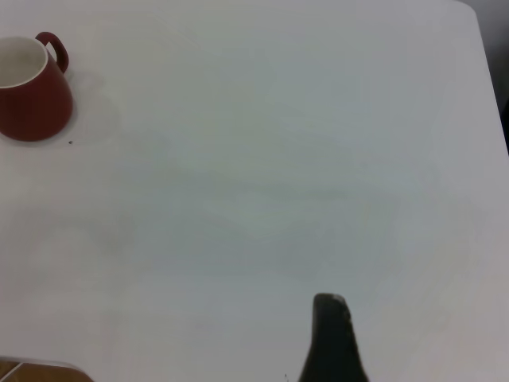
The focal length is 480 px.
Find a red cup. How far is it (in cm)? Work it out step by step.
Pixel: (36, 99)
Edge pixels: (36, 37), (36, 140)
Size in pixels = 140 − 37 = 103 px
Actual size ≈ 11.2 cm
Distance from the camera = focal length × actual size ÷ size in pixels = 480 × 11.2 ÷ 103 = 52.2 cm
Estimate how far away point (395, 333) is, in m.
0.467
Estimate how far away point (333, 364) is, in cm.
9.3
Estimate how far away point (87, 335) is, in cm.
45.7
